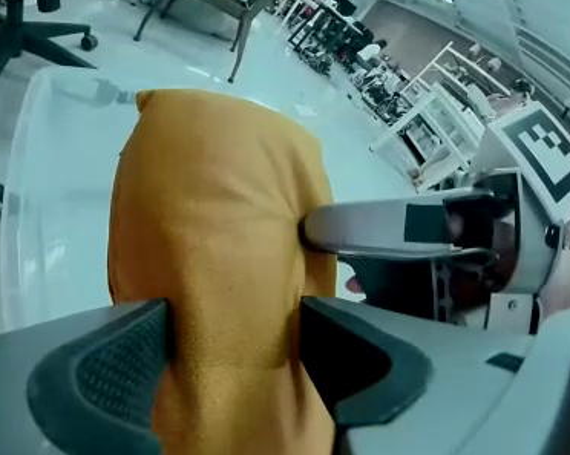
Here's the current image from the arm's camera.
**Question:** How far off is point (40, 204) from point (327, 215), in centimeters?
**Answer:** Straight line: 54.8 cm.

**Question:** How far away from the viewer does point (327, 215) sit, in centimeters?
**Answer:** Maybe 11.7 cm.

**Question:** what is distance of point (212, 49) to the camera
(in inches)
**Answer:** Somewhere near 44.5 in.

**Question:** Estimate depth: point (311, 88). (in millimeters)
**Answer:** It's about 1961 mm away.

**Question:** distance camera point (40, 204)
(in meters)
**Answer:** About 0.309 m.

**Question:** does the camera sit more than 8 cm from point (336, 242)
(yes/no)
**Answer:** yes

